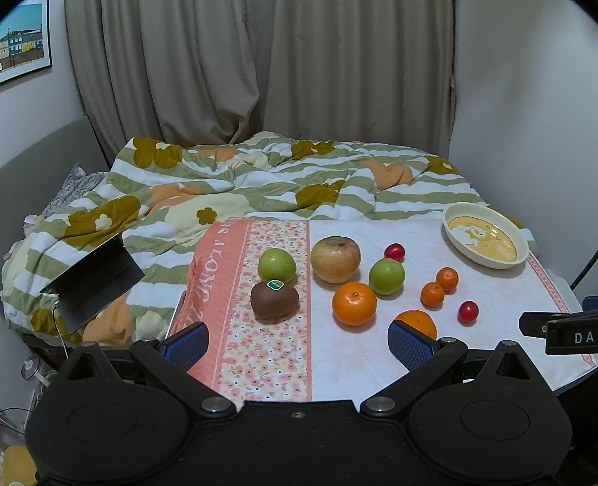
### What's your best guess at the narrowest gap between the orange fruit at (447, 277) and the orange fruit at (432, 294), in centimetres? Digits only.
2.0

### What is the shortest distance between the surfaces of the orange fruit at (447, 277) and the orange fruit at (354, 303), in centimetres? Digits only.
12.1

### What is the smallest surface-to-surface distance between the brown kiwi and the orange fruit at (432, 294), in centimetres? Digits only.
17.6

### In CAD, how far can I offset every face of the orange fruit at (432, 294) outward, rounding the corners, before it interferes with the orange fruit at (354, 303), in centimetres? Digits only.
8.0

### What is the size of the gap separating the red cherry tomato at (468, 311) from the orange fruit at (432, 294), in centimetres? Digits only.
2.8

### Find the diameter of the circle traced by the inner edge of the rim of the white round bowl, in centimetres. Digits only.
18.8

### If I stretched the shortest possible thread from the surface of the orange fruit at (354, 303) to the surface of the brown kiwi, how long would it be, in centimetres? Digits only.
4.7

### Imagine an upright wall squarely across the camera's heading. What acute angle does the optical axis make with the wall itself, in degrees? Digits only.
51

